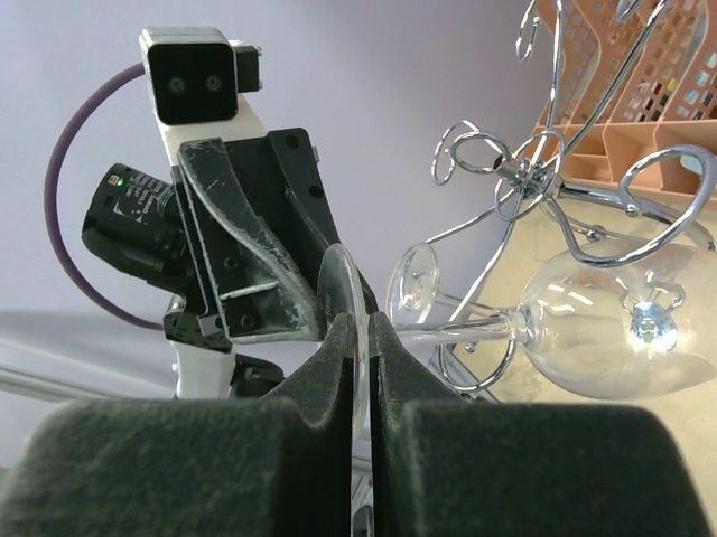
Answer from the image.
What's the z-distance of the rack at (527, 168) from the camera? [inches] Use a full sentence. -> Looking through the camera, the rack at (527, 168) is about 9.8 in away.
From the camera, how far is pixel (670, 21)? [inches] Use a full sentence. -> The scene depth at pixel (670, 21) is 21.0 in.
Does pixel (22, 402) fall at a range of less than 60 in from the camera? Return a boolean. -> True
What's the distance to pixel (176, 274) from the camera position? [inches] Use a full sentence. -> The distance from the camera to pixel (176, 274) comes out to 12.2 in.
